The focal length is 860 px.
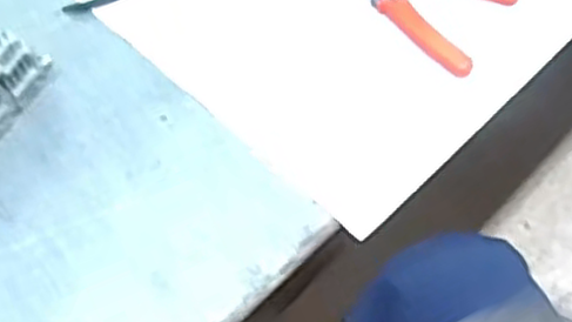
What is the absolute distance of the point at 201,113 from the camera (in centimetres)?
61.7

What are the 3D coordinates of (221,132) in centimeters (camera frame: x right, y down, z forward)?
(-4.4, -2.0, 60.8)

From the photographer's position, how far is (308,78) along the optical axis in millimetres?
637

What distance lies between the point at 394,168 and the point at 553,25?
0.186m

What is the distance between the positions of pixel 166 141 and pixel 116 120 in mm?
39

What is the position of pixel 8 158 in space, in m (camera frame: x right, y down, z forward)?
(-0.183, -0.002, 0.595)

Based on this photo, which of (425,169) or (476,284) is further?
(425,169)

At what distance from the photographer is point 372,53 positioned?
0.646 meters

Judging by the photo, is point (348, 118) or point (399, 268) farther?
point (348, 118)

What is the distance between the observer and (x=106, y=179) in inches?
23.17

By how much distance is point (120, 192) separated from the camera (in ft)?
1.913

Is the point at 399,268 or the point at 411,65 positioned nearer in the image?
the point at 399,268

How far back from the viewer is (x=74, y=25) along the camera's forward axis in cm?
66.4

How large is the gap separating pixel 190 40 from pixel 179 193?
0.434 ft

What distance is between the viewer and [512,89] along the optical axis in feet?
2.044

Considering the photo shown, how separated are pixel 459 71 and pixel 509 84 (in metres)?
0.038

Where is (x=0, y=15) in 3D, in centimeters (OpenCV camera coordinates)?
(-21.4, -11.0, 67.9)

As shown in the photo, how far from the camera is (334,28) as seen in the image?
65.9 cm

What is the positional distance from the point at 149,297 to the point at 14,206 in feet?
0.367

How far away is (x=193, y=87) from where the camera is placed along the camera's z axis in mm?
629

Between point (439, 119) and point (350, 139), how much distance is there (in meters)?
0.067
